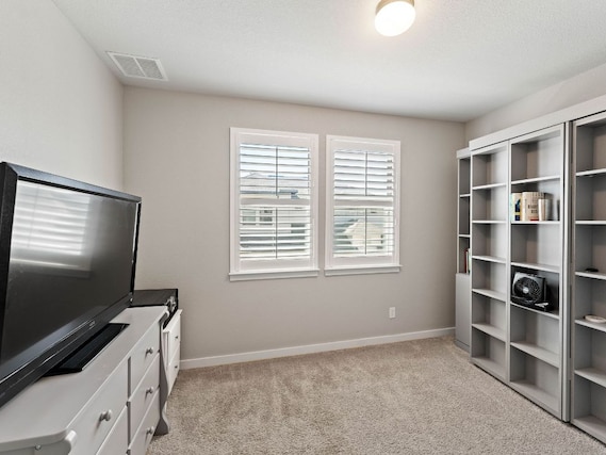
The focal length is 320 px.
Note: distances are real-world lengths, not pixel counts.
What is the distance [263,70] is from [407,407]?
9.25ft

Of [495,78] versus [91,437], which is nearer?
[91,437]

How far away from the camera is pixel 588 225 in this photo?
218cm

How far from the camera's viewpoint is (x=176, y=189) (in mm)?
2998

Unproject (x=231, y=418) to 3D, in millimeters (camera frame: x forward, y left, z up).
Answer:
(2270, 499, -1344)

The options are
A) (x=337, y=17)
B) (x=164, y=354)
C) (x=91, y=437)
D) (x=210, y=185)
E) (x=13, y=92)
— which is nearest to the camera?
(x=91, y=437)

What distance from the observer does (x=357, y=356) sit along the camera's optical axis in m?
3.24

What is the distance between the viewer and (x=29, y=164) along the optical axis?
1599mm

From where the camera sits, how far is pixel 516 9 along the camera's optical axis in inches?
68.9

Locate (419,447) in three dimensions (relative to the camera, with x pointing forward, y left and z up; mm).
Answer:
(1948, -721, -1358)

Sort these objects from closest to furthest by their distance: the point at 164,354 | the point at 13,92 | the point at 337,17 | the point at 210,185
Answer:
the point at 13,92 → the point at 337,17 → the point at 164,354 → the point at 210,185

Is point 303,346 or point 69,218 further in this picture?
point 303,346

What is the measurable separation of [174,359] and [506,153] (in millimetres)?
3423

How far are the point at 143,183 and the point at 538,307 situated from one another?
3454 mm

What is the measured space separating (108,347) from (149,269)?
154 cm

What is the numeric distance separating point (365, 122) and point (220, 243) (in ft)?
6.62

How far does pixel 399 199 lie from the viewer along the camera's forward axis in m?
3.60

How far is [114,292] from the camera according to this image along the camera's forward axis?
73.1 inches

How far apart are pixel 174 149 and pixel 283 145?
103cm

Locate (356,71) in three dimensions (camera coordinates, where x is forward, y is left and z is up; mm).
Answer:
(2545, -431, 1249)

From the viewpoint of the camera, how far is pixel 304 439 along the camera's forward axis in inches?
80.2

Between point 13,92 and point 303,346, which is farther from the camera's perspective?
point 303,346

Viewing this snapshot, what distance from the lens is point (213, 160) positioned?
307 centimetres
